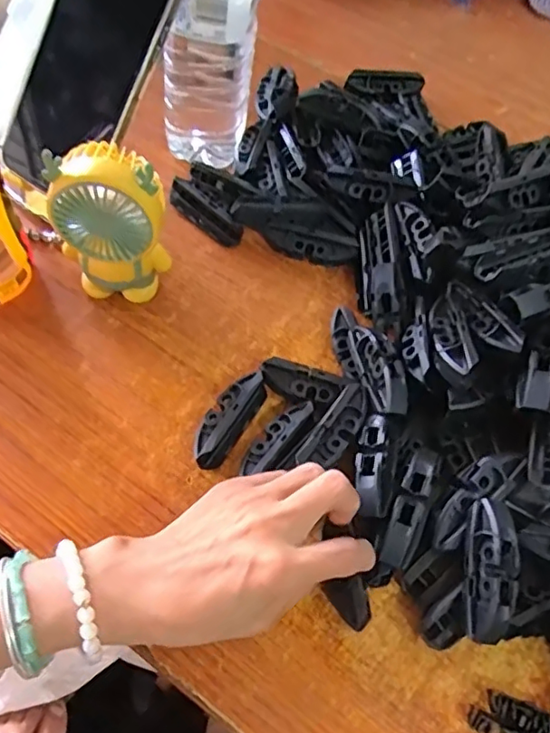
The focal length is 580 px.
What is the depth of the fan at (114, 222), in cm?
37.2
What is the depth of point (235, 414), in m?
0.354
